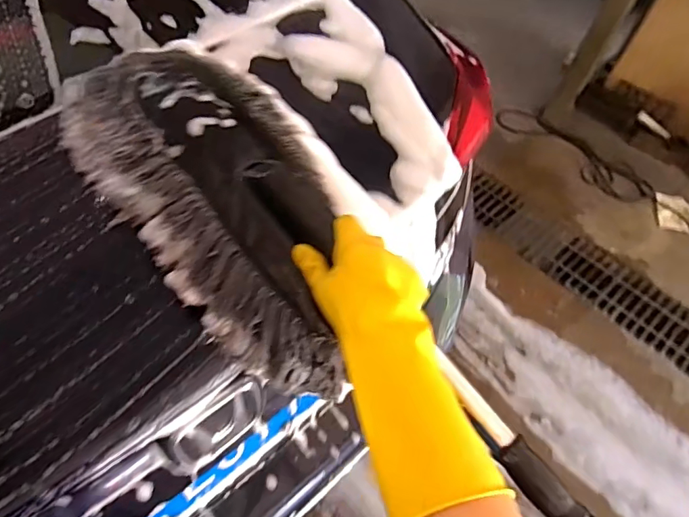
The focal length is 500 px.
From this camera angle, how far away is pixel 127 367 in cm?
41.8

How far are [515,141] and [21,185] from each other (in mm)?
2153

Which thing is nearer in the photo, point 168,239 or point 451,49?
point 168,239

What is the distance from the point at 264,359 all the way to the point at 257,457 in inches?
13.85

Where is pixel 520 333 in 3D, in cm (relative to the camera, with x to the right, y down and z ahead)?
(54.0, 24.0, 166.5)

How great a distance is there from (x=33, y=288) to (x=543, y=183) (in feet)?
6.880

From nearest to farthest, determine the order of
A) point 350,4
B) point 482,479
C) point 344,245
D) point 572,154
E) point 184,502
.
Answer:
1. point 482,479
2. point 344,245
3. point 184,502
4. point 350,4
5. point 572,154

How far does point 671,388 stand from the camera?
163.5 cm

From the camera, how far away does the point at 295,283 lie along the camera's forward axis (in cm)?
46.0

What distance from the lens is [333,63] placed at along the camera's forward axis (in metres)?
0.674

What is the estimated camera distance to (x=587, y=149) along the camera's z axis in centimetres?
217.9

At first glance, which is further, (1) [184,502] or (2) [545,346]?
(2) [545,346]

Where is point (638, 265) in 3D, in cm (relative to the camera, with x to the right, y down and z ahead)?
(103.2, 2.9, 196.4)

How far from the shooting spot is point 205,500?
680mm

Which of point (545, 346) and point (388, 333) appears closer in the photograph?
point (388, 333)

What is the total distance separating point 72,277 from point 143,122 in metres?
0.176

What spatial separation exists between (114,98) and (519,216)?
1.727 m

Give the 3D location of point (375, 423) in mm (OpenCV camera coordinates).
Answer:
(19, 111, 338)

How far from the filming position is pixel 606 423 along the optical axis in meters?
1.516

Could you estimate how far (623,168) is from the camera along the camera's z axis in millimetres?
2110

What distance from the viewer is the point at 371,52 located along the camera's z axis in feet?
2.314

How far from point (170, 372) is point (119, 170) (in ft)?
0.710

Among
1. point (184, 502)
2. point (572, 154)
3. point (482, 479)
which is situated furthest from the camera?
point (572, 154)
